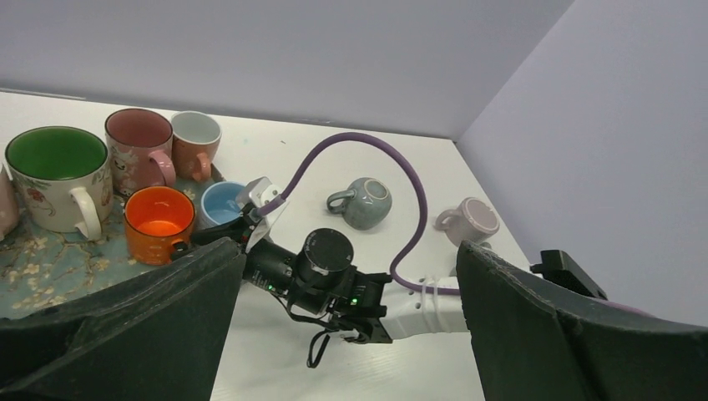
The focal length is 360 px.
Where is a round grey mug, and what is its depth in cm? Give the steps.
Location: (365, 206)
Endpoints: (343, 216), (388, 189)
Span in pixels = √((388 − 343)² + (216 − 189)²) = 52 px
Real span ≈ 10.5 cm
Depth = focal length × real span / span in pixels = 360 × 10.5 / 52 = 72.7 cm
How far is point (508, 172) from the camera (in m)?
1.018
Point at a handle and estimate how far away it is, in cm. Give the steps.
Location: (89, 225)
Endpoints: (81, 187), (90, 240)
Span in pixels = √((90 − 81)² + (240 − 187)²) = 54 px
Real span ≈ 6.8 cm
Depth = focal length × real span / span in pixels = 360 × 6.8 / 54 = 45.3 cm
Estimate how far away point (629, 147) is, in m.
0.765
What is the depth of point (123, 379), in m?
0.077
